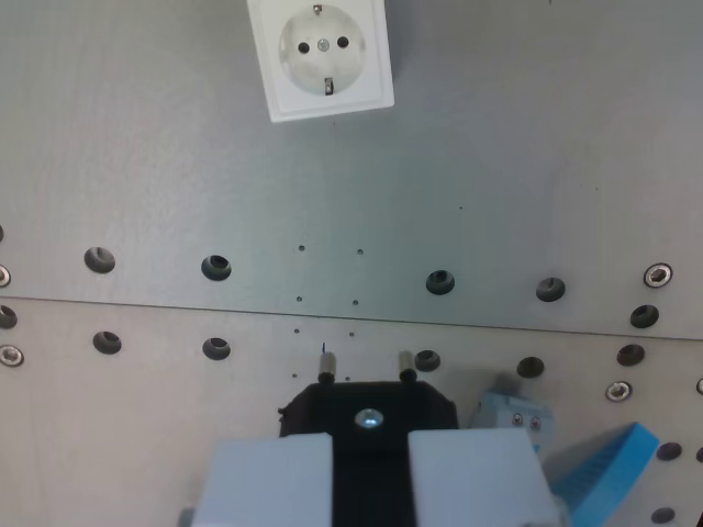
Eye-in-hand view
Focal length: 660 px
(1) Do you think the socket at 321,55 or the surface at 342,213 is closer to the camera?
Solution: the socket at 321,55
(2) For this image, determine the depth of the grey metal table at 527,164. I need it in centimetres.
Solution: roughly 38.6 centimetres
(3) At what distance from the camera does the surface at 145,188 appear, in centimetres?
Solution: roughly 38.8 centimetres
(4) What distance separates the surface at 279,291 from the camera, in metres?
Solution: roughly 0.422 metres
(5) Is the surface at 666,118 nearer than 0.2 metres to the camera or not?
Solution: no
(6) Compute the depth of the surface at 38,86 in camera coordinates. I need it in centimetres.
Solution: roughly 36.1 centimetres
